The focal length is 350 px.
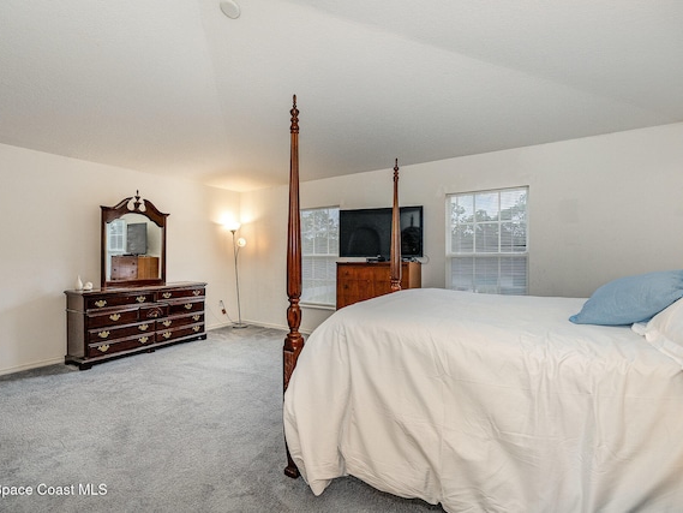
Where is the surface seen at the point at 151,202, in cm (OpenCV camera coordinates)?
(-264, -75, 469)

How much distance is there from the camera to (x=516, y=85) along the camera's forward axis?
272 cm

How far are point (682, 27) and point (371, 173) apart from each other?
314 centimetres

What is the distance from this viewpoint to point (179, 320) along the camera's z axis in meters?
4.55

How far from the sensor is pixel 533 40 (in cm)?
221

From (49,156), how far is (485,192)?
4955mm

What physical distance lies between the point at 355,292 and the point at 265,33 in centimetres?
277

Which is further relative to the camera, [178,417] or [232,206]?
[232,206]

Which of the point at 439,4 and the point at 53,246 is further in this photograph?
the point at 53,246

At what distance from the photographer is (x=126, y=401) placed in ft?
9.00

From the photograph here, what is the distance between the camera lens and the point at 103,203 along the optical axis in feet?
13.9

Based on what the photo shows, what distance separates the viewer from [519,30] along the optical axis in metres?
2.15

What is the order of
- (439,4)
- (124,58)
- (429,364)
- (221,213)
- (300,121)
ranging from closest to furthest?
(429,364) < (439,4) < (124,58) < (300,121) < (221,213)

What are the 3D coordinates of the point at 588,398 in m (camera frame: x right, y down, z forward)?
(0.91, 0.52, 1.31)

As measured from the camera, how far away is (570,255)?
3.64m

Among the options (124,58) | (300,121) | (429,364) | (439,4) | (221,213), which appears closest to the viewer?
(429,364)

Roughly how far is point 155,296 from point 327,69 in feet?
11.2

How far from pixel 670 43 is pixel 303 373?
289cm

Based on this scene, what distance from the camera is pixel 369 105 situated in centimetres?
302

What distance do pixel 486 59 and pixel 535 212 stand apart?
1.92 m

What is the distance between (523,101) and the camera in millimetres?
2915

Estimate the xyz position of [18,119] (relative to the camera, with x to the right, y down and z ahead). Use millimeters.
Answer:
(-2864, -1212, 2948)
